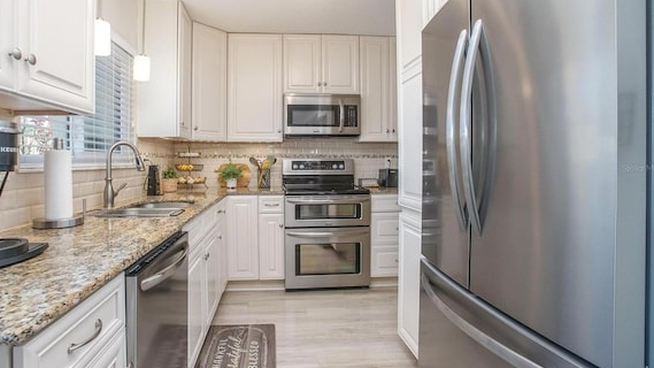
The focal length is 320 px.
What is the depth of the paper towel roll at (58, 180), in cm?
134.2
